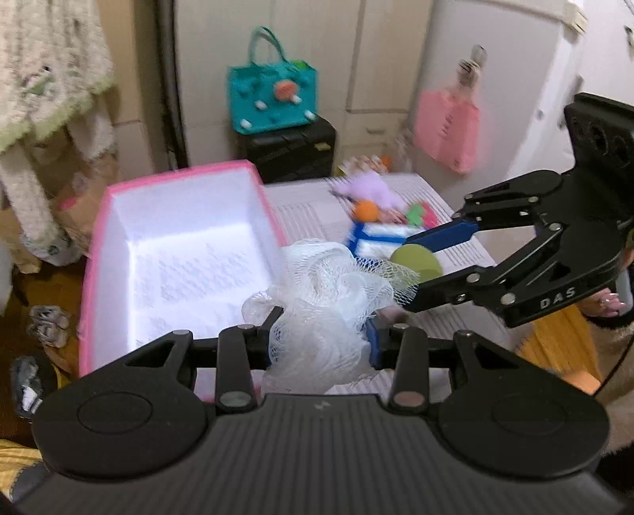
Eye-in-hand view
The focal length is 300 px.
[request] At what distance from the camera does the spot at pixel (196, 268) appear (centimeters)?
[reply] Relative to the camera, the spot at pixel (196, 268) sits at a depth of 37 cm.
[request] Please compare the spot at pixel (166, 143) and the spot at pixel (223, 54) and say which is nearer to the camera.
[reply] In the comparison between the spot at pixel (166, 143) and the spot at pixel (223, 54), the closer to the camera is the spot at pixel (223, 54).
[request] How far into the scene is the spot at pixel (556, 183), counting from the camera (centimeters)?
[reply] In camera coordinates, the spot at pixel (556, 183) has a depth of 16 cm.
